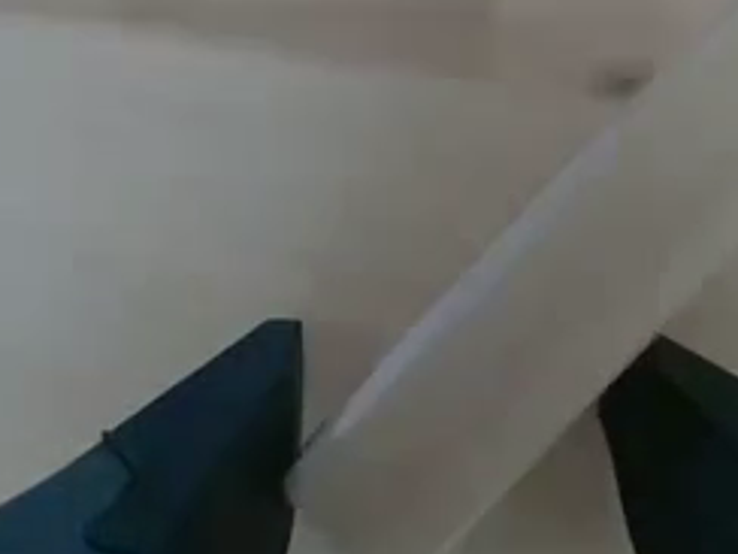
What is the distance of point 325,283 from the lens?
124 mm

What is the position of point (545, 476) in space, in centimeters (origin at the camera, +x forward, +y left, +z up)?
(12.0, -2.1, -2.4)

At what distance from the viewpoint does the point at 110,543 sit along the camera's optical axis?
0.203 feet

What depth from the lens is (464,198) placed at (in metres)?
0.120

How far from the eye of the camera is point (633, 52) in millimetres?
116

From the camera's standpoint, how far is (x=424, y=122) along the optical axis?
0.121 metres

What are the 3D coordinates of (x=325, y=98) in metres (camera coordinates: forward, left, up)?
(0.123, 0.006, 0.023)

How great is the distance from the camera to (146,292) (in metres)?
0.128

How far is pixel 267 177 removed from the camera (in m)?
0.124

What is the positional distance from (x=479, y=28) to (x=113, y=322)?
60 mm

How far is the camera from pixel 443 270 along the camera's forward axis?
0.121m

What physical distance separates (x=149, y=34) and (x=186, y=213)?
2.4cm

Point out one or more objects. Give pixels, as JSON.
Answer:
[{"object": "pale tan block", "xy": [588, 298]}]

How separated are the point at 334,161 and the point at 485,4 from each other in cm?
2.7

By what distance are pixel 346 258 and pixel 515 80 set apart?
0.100 feet
